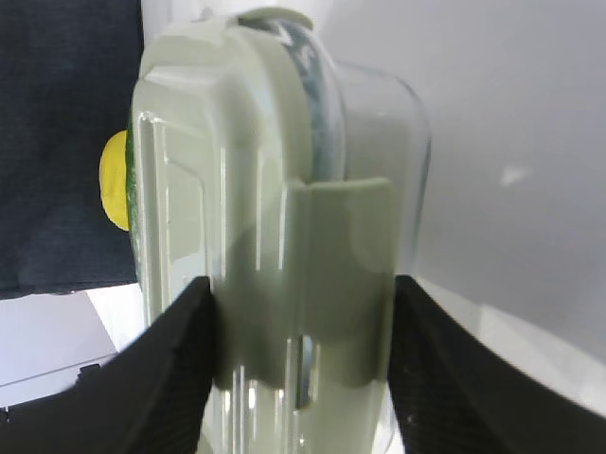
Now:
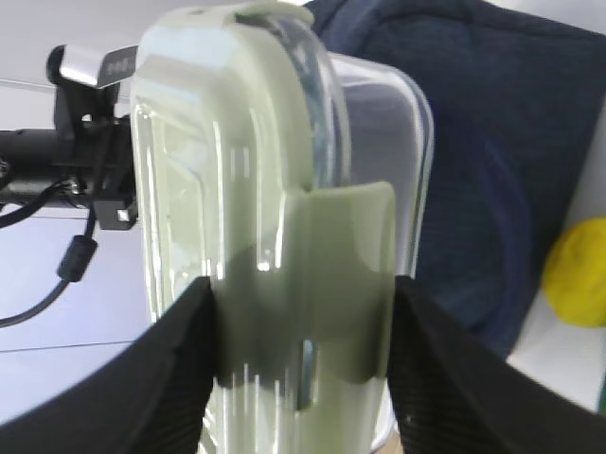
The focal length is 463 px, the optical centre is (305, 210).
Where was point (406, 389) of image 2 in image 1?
on the gripper
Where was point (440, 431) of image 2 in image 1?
on the gripper
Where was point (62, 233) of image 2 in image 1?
out of view
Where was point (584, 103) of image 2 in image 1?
[92, 34]
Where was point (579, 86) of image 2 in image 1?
[77, 20]
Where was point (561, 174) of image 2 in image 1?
[89, 100]
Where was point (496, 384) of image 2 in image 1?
on the gripper
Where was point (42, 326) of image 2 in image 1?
out of view
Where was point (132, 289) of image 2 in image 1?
[8, 327]
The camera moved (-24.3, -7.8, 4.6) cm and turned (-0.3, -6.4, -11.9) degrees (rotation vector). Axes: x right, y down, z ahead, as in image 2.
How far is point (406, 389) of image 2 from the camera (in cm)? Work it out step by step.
In image 1: it moves with the camera, so can't triangulate
Depth by eye ≈ 10.4 cm
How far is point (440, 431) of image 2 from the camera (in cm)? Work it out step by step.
In image 1: it moves with the camera, so can't triangulate
Depth by eye ≈ 8.1 cm
